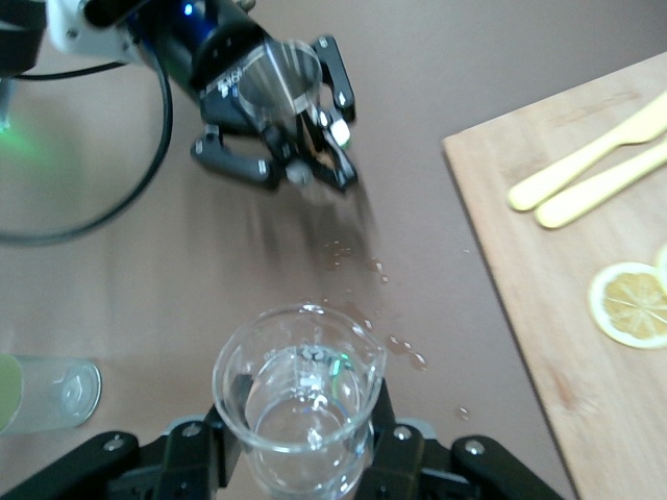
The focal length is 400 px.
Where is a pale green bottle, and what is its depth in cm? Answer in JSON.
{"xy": [43, 394], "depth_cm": 37.1}
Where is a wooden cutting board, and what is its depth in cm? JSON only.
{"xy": [520, 271], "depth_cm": 30.8}
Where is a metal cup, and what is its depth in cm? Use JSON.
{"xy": [281, 83], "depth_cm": 23.3}
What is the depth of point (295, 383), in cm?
17.2
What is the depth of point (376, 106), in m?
0.412
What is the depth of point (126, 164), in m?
0.509
